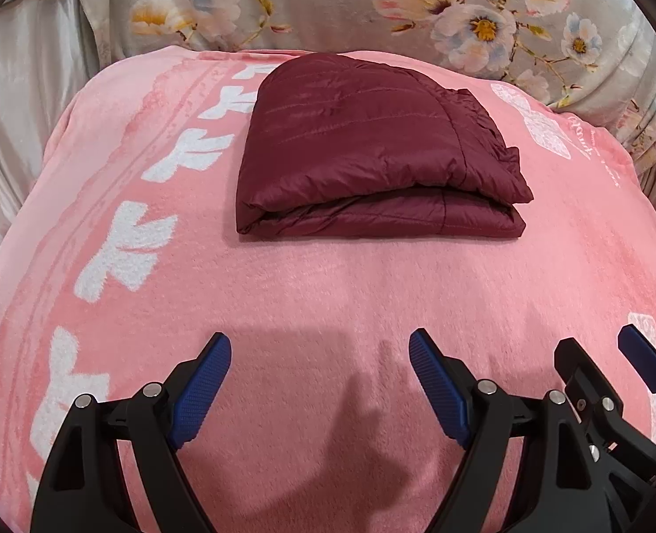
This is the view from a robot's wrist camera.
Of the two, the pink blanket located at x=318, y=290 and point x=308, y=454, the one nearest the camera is point x=308, y=454.
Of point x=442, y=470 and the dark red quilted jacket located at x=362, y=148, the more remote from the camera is the dark red quilted jacket located at x=362, y=148.
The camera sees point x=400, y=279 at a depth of 179 millimeters.
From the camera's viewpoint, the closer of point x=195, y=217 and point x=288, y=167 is point x=288, y=167.
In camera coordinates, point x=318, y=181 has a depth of 162 millimeters.
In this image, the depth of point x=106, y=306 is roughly 154 millimeters.
